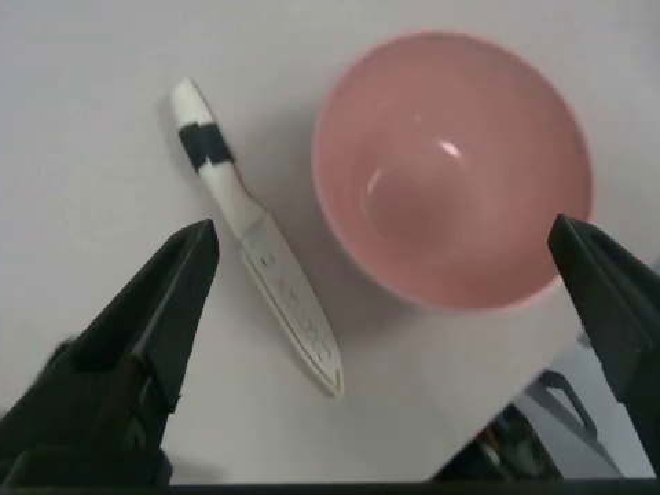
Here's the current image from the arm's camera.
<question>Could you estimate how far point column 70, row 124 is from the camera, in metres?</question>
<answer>~0.276 metres</answer>
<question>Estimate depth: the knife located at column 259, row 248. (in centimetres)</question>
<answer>~26.2 centimetres</answer>
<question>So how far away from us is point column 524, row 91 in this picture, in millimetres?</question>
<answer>~243 millimetres</answer>
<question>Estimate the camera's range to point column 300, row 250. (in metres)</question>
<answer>~0.275 metres</answer>
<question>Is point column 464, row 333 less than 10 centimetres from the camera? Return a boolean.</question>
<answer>false</answer>
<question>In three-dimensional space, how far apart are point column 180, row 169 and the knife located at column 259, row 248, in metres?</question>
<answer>~0.070 metres</answer>
